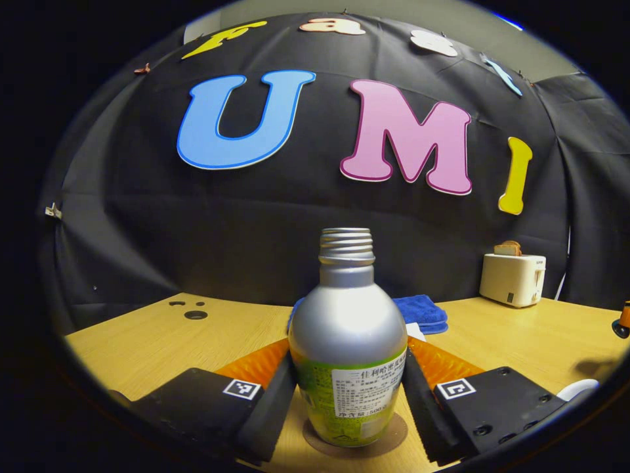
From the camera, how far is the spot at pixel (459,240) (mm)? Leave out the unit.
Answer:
479
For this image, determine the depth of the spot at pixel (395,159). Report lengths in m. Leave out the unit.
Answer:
0.423
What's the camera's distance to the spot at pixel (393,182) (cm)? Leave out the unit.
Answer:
43.7
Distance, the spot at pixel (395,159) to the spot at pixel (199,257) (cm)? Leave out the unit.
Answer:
53.6
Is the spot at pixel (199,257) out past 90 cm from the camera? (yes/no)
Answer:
no
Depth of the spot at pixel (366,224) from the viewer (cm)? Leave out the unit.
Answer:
45.9
